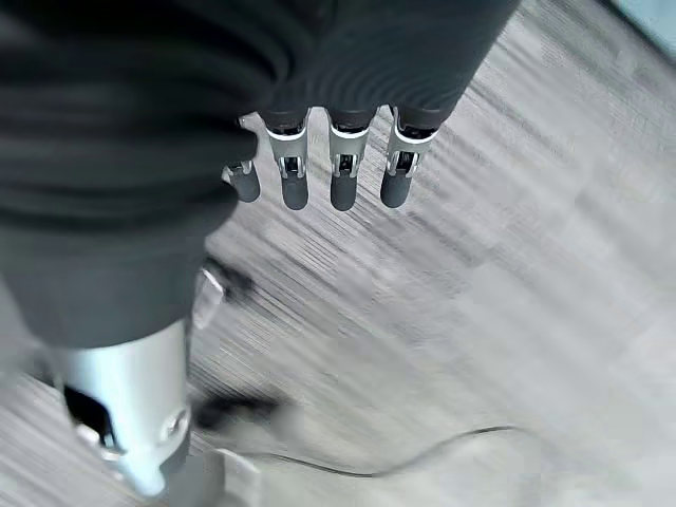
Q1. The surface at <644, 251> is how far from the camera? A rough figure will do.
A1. Looks like 25in.

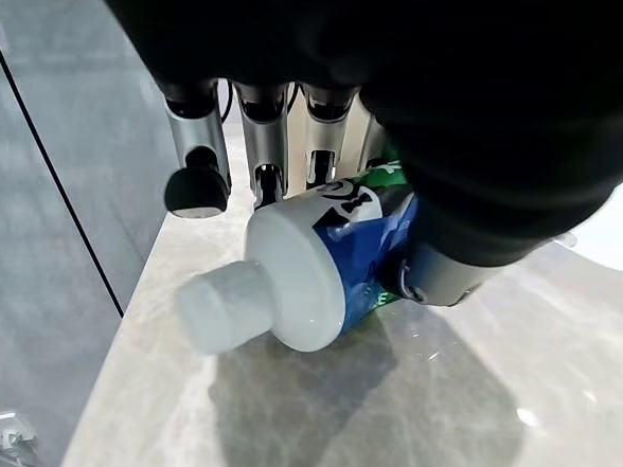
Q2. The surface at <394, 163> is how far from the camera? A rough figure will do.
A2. Looks like 5in.

